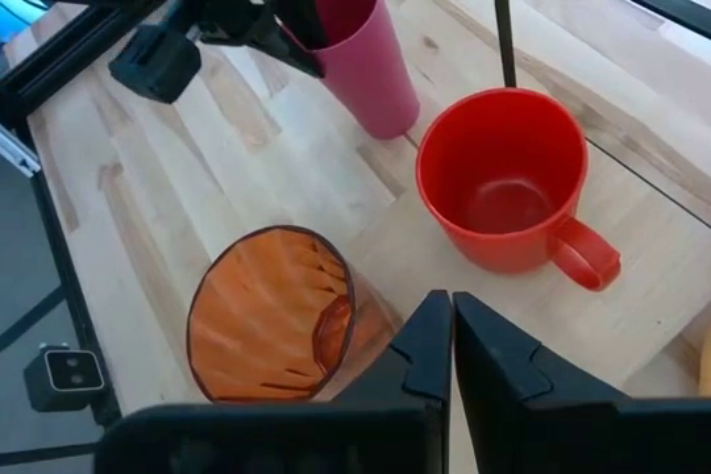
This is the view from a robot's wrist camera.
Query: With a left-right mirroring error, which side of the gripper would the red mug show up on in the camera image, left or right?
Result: Left.
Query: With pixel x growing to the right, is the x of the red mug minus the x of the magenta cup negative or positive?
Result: Positive.
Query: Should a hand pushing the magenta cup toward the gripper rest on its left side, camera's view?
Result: Yes.
